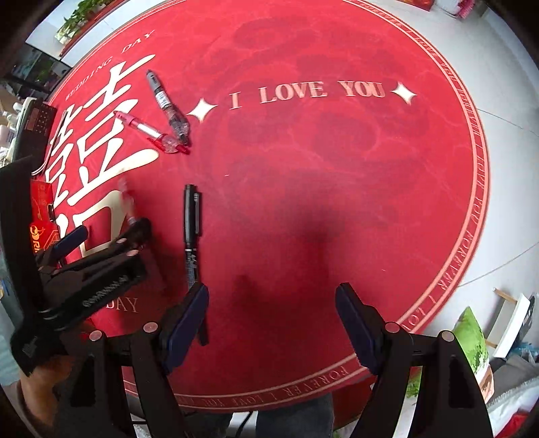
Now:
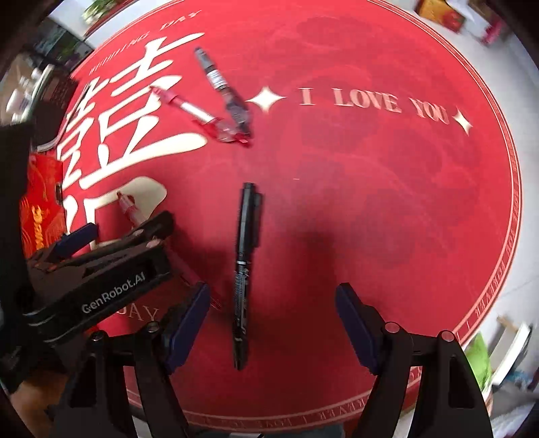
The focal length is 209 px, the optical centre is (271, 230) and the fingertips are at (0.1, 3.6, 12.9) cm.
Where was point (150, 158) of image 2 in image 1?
[119, 174]
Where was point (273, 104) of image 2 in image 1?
[207, 114]
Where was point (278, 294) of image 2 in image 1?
[223, 274]
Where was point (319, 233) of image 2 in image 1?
[248, 219]
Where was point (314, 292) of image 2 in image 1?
[253, 270]
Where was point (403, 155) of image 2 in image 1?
[328, 137]
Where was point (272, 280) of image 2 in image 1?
[217, 263]
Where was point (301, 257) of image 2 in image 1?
[236, 241]
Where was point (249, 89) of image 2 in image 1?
[189, 103]
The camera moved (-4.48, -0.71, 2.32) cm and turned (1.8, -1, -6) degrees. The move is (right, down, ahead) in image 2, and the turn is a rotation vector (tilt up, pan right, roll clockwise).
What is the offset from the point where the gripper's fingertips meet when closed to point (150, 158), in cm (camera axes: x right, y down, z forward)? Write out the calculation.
Same point in image 1: (119, 174)
Lens distortion: too large to triangulate
Depth by eye ≈ 15.2 cm
Right of the camera ≈ -10.5 cm
Down from the camera ≈ -6.2 cm
Offset = (right, down, depth) - fingertips = (-10.5, -6.2, 15.2) - (0.1, 3.6, 12.9) = (-10.6, -9.8, 2.3) cm
Between the fingers? no
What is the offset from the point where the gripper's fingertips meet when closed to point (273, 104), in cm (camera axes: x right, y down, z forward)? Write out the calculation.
Same point in image 1: (207, 114)
Lens distortion: too large to triangulate
Depth by eye ≈ 13.9 cm
Right of the camera ≈ 0.1 cm
Down from the camera ≈ -9.6 cm
Offset = (right, down, depth) - fingertips = (0.1, -9.6, 13.9) - (0.1, 3.6, 12.9) = (0.0, -13.2, 1.0) cm
Between the fingers? no
